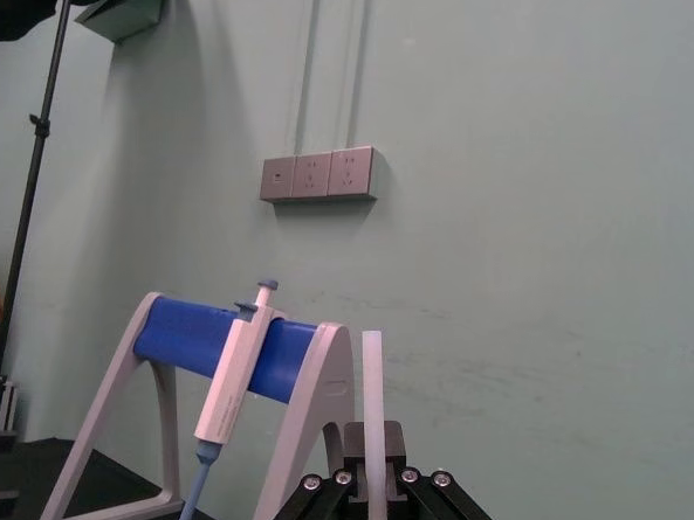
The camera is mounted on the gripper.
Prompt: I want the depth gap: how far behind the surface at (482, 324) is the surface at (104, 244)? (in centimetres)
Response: 64 cm

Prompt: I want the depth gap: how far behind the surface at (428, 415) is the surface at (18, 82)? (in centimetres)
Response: 124 cm

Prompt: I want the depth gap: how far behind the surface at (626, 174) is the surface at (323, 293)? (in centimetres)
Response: 25 cm

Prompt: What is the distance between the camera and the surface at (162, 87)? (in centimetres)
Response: 129 cm

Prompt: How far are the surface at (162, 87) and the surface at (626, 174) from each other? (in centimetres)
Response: 118 cm

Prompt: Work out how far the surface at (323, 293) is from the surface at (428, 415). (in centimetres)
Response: 29 cm

